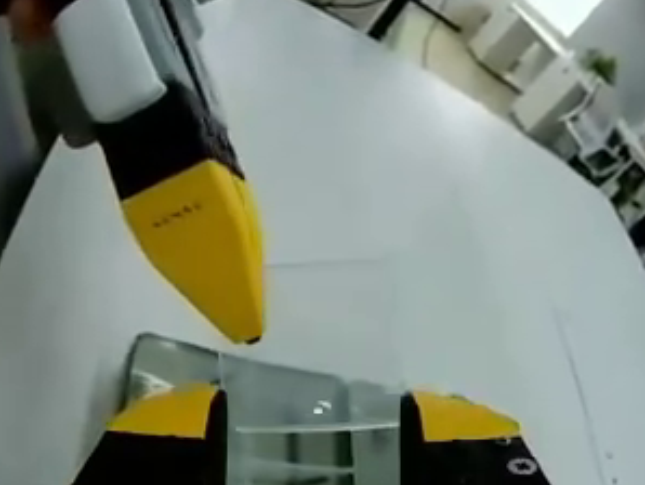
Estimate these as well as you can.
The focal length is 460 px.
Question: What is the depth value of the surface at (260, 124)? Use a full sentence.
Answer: The z-distance from the camera to the surface at (260, 124) is 419 millimetres.

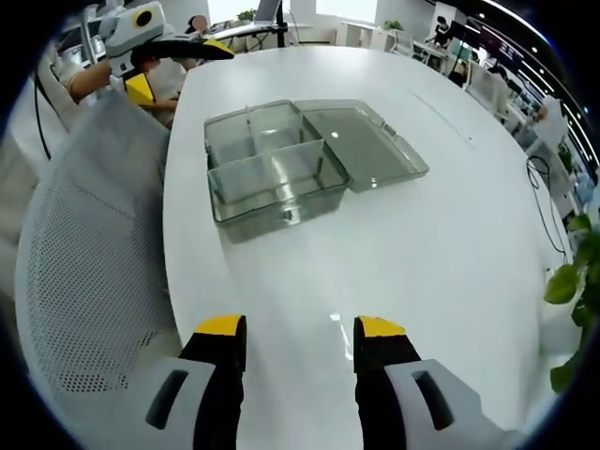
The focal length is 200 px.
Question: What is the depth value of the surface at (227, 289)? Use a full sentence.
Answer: The z-distance from the camera to the surface at (227, 289) is 164 millimetres.

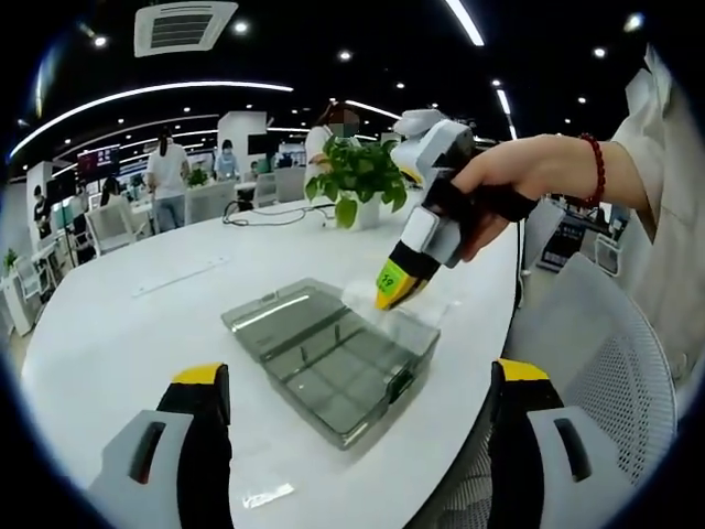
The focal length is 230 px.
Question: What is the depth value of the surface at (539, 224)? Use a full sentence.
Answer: The z-distance from the camera to the surface at (539, 224) is 1092 millimetres.

